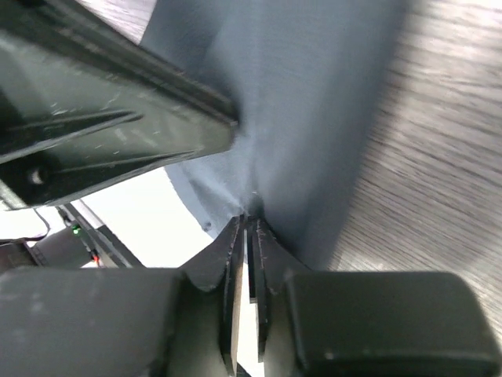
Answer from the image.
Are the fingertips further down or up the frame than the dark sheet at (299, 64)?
down
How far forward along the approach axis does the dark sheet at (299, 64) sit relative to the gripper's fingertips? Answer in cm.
approx. 1.0 centimetres
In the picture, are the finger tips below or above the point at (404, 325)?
above
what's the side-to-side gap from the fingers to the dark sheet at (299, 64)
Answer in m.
right 0.018 metres
